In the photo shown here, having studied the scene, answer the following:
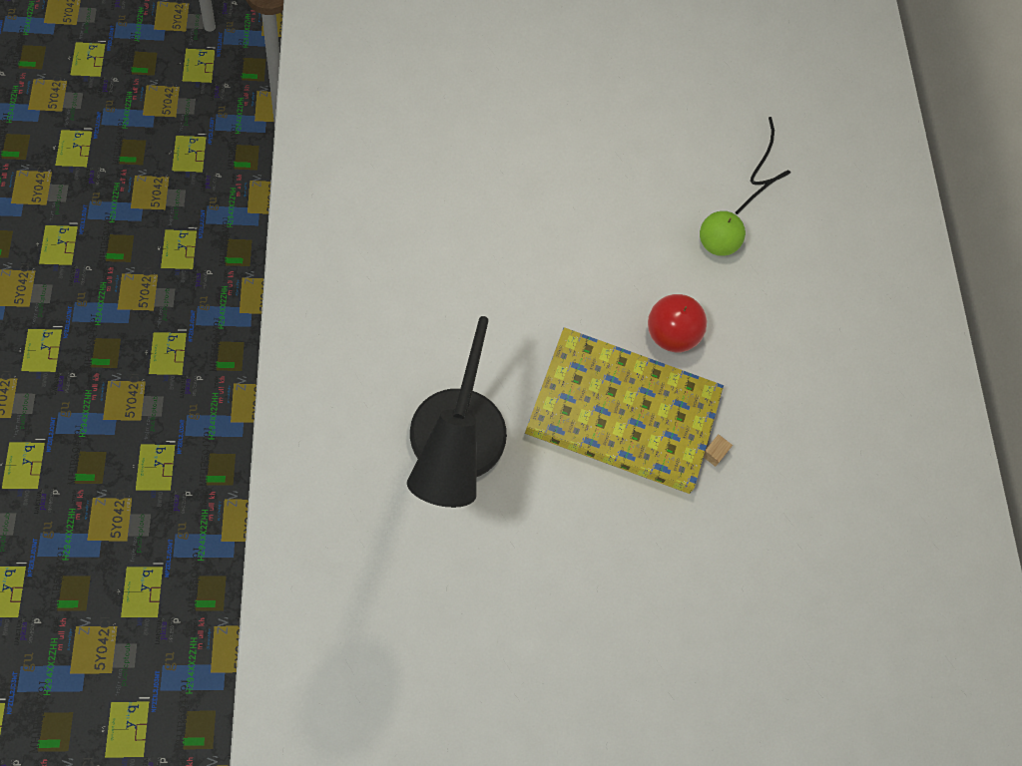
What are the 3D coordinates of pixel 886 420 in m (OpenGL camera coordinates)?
(0.542, -0.054, -1.625)

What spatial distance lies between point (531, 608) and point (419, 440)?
26.7cm

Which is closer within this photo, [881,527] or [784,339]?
[881,527]

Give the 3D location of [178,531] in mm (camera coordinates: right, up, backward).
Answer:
(-664, -296, -2248)

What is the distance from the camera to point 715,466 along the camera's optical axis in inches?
61.48

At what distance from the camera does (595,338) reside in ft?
5.237

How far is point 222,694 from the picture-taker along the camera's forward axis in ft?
6.988

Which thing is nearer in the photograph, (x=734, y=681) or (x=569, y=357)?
(x=734, y=681)

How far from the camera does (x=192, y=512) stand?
2.267 metres

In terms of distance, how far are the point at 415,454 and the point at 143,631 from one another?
37.45 inches

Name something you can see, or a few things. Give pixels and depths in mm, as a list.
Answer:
- block (717, 450): 1551 mm

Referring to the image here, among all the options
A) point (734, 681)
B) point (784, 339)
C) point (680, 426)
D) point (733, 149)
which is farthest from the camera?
point (733, 149)

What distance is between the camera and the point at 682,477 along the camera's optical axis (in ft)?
5.000

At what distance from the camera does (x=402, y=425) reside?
153.3 cm

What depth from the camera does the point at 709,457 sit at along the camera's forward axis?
61.20 inches

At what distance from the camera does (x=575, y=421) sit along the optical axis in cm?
153.9

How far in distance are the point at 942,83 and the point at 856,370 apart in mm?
681

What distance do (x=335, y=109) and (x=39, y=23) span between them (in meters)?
1.382
